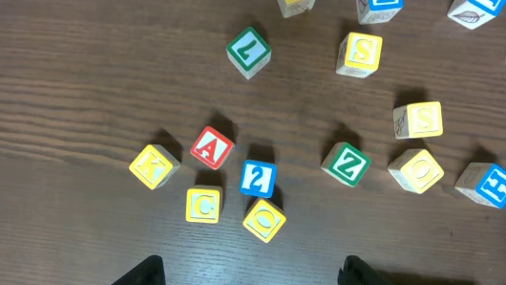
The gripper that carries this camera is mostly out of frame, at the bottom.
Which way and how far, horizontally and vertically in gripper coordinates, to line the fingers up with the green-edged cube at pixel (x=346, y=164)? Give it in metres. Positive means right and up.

0.09, -0.05

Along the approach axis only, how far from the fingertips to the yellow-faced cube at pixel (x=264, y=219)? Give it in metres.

0.16

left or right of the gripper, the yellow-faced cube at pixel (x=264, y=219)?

right

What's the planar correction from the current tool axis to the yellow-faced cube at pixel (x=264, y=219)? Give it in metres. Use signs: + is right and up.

0.01, -0.10

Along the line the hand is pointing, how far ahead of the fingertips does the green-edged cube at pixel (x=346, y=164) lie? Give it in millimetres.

177

